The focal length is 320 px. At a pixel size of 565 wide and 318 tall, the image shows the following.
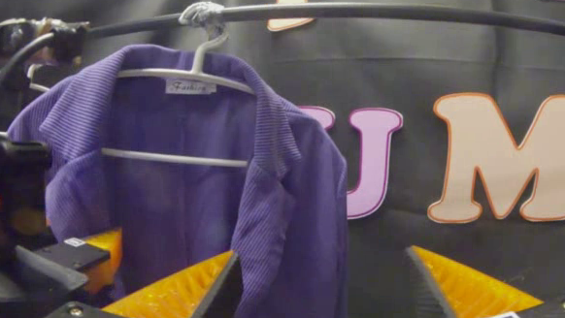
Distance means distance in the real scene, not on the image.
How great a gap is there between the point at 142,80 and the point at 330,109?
0.51m

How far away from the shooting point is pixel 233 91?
1.104 ft

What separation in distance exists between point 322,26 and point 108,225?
712 millimetres

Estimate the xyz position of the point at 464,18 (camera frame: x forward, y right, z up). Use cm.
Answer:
(22.9, 17.3, 15.1)

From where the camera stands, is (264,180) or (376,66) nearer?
(264,180)

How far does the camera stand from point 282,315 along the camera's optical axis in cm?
37.8

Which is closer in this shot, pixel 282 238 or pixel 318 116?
pixel 282 238

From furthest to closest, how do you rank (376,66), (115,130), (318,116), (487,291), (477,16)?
1. (318,116)
2. (376,66)
3. (115,130)
4. (477,16)
5. (487,291)

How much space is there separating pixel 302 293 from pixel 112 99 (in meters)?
0.34

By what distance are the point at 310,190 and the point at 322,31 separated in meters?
0.55

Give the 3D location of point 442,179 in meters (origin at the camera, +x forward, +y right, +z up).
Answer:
(0.584, 0.331, -0.057)

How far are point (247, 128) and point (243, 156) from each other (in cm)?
3.6

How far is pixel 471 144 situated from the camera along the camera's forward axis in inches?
20.96

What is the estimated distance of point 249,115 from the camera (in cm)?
34.3

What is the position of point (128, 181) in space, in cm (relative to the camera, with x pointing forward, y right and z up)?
(29.2, -16.0, -3.0)

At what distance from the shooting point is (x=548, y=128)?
1.449ft

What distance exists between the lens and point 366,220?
683 mm

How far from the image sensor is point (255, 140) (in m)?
0.33

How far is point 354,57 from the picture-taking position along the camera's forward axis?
68.0 centimetres

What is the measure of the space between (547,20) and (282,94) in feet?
2.16

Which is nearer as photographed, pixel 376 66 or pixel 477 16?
pixel 477 16

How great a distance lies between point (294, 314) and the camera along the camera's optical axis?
1.240 feet

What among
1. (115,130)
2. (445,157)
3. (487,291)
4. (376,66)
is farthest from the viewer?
(376,66)
